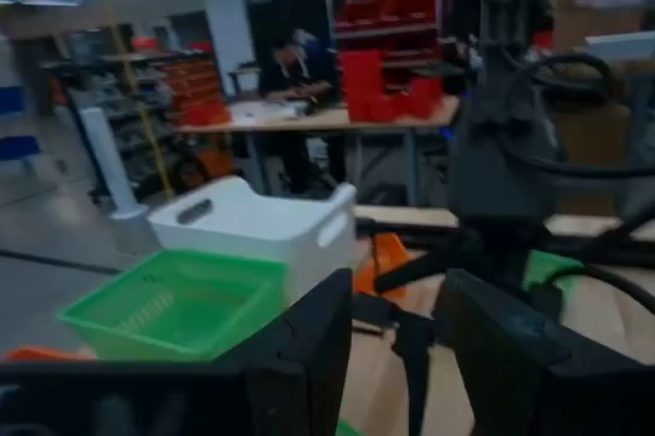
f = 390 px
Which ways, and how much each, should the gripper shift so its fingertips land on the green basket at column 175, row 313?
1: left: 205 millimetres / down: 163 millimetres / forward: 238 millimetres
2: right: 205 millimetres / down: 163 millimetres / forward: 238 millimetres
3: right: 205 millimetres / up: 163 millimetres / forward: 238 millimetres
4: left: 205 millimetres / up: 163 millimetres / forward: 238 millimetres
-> 1
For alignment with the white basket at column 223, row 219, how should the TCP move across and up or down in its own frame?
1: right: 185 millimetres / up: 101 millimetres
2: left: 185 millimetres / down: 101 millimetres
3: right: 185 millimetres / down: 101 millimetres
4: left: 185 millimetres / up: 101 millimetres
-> 2
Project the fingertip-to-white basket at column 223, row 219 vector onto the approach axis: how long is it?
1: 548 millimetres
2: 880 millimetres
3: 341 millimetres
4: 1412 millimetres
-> 3
